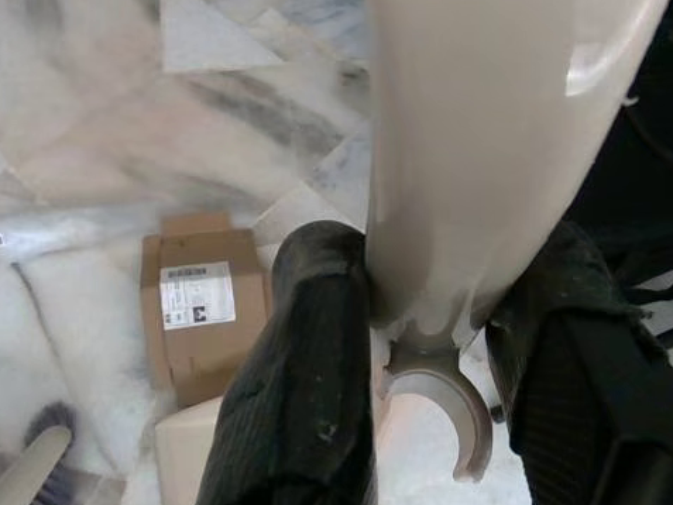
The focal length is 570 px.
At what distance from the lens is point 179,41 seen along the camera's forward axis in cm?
100.1

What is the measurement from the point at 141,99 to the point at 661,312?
3.090ft

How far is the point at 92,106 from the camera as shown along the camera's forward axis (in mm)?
912

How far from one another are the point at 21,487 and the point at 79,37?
72.5cm

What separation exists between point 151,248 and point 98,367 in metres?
0.17

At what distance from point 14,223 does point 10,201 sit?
0.06 meters

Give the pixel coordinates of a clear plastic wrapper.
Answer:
[54,232]

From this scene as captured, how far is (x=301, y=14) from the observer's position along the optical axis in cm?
108.9

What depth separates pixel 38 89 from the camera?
0.91 metres

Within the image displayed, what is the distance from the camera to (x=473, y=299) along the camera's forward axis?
0.08 m

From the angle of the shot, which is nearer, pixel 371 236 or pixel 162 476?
pixel 371 236

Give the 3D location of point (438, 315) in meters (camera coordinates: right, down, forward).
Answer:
(0.014, 0.009, 0.080)

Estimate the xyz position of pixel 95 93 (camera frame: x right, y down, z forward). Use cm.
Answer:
(-39.2, -25.8, 92.3)

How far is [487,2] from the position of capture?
7.5 centimetres

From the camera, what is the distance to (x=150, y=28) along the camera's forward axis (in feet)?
3.28

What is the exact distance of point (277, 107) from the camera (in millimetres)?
981

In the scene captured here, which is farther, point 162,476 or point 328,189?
point 328,189

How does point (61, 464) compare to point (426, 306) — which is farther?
point (61, 464)
